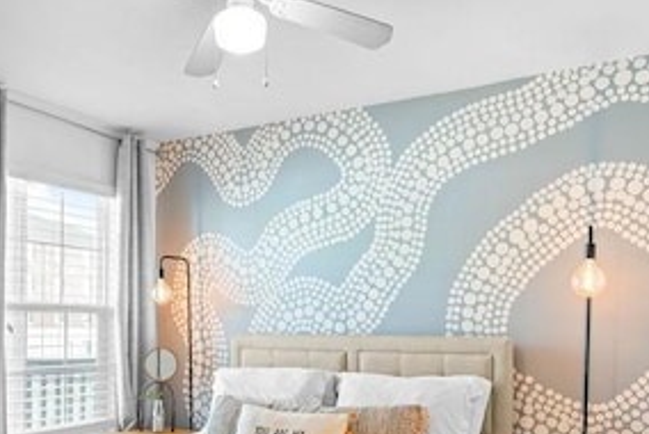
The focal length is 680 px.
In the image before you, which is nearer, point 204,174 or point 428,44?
point 428,44

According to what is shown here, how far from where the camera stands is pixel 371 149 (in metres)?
3.99

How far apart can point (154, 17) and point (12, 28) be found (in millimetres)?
642

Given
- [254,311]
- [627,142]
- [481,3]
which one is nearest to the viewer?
[481,3]

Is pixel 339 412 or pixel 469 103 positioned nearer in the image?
pixel 339 412

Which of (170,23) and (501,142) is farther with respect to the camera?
(501,142)

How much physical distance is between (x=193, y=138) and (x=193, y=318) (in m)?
1.22

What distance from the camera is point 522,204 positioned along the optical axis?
11.6 feet

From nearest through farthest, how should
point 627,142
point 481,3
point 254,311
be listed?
point 481,3
point 627,142
point 254,311

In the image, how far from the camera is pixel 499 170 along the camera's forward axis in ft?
11.8

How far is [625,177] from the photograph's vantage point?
334 centimetres

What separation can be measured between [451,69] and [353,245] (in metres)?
1.08

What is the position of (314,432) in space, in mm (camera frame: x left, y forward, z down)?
(47, 2871, 946)

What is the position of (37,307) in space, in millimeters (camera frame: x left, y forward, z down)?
(1693, 3878, 535)

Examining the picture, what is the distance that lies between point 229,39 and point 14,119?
2.17 metres

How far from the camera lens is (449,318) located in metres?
3.62

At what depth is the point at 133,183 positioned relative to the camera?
4440 mm

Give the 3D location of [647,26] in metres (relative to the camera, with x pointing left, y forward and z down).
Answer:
(-1.33, 3.06, -0.76)

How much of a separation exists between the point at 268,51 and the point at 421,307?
1.53 metres

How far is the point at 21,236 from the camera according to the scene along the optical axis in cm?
387

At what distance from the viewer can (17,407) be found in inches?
146

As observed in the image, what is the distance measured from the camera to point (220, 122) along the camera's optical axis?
171 inches

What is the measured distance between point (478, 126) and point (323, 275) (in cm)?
118
